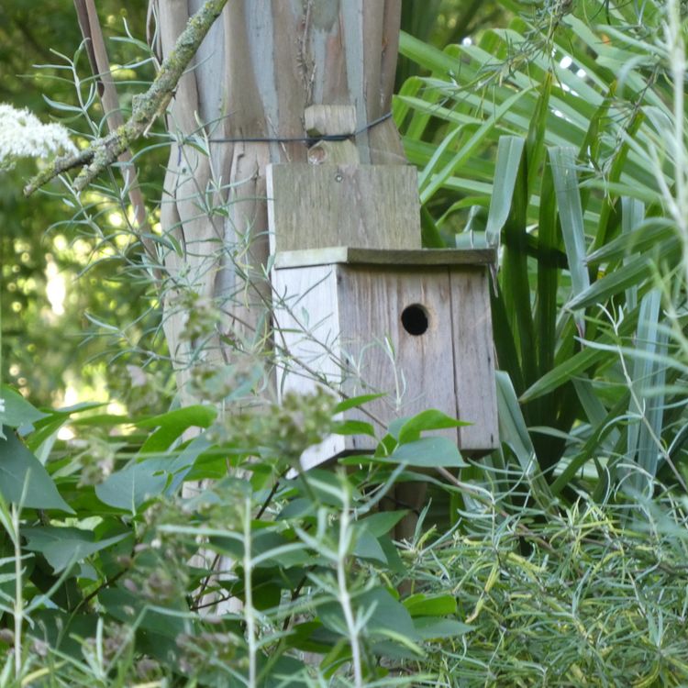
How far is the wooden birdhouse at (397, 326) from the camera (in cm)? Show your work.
Edges: (378, 165), (378, 437)
True size ≈ 28.8 cm
Size in the image = 437 - 165 = 272 px
Focal length ≈ 6840 px
Depth = focal length · true size / size in the image = 6840 · 28.8 / 272 = 724.2 cm
